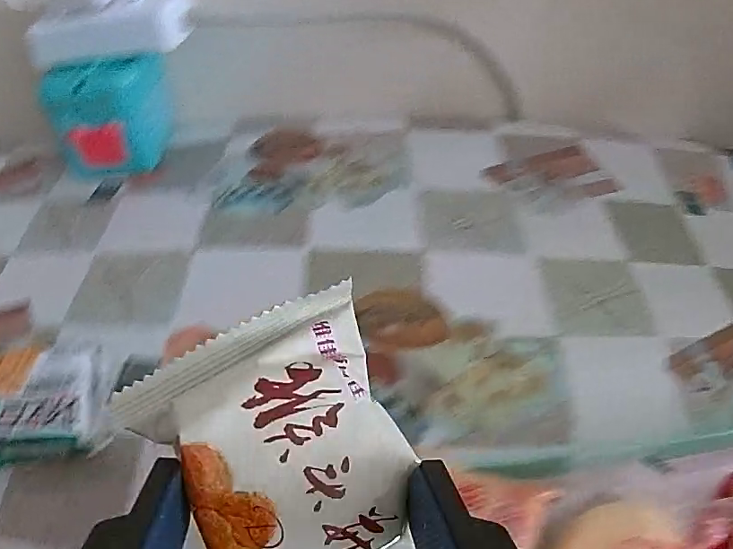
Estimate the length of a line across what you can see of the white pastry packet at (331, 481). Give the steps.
Physical span ≈ 5.1 cm
Edge pixels: (204, 543), (408, 445)
Span in the image = √((408 − 204)² + (543 − 445)²) = 226 px
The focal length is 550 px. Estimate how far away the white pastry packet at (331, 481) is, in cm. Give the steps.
Distance from the camera = focal length × physical span ÷ span in the image = 550 × 5.1 ÷ 226 = 12.4 cm
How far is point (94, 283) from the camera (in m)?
0.32
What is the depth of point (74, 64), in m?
0.33
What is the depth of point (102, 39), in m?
0.31
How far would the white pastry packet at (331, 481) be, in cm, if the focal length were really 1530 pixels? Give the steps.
Distance from the camera = focal length × physical span ÷ span in the image = 1530 × 5.1 ÷ 226 = 34.5 cm
